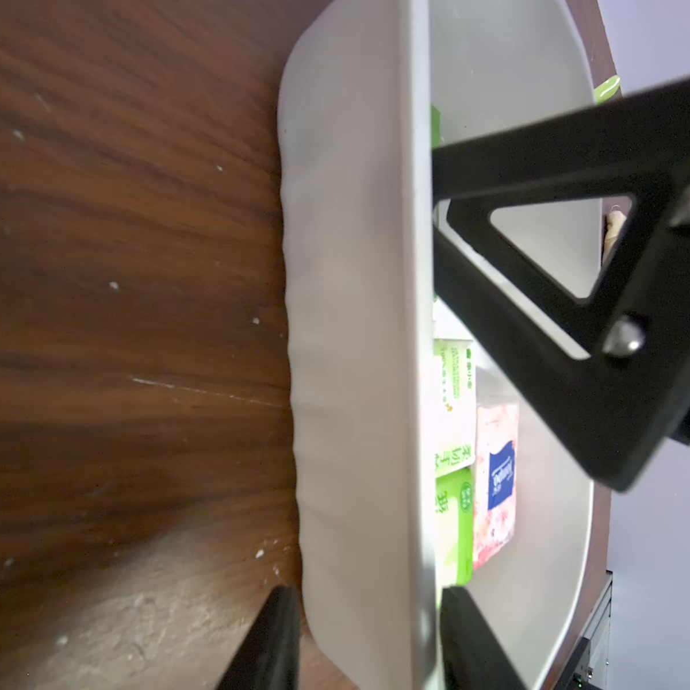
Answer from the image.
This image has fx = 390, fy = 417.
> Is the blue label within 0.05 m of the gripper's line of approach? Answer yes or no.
No
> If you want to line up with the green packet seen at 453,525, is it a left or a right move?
right
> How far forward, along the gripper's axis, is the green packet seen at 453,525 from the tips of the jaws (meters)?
0.055
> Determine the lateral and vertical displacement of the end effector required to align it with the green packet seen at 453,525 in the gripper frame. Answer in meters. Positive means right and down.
(0.031, 0.041)
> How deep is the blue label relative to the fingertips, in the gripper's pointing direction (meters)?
0.092
